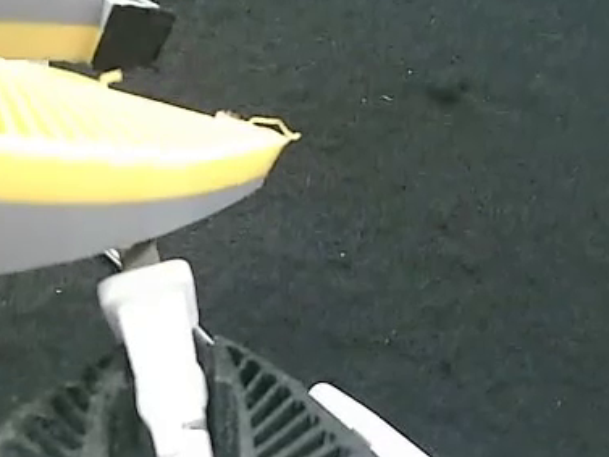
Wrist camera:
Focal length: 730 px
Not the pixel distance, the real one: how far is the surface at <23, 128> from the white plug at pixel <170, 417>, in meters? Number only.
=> 0.049
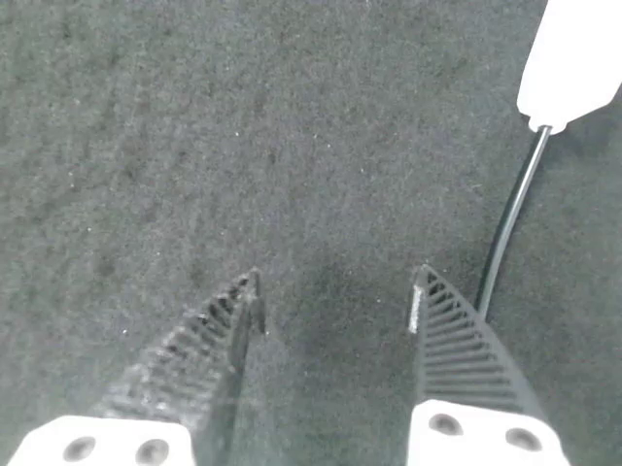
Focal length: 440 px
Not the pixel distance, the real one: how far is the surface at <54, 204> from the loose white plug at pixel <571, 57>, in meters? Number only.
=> 0.174
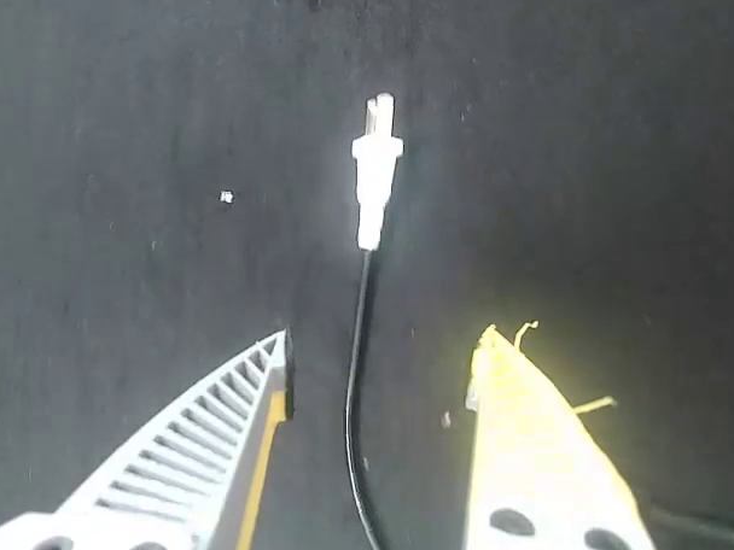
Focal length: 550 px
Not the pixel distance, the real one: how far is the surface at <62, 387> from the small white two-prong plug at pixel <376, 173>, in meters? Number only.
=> 0.169
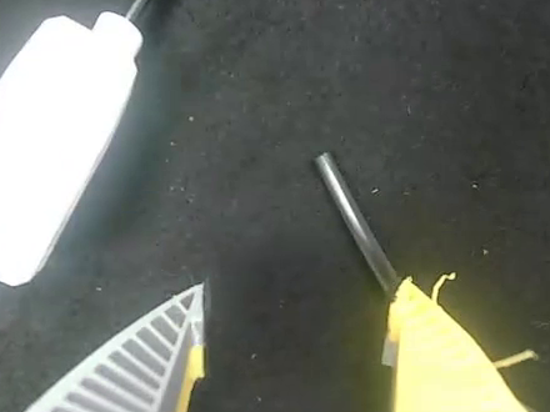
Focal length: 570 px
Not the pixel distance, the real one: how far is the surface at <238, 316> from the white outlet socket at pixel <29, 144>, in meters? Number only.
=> 0.066
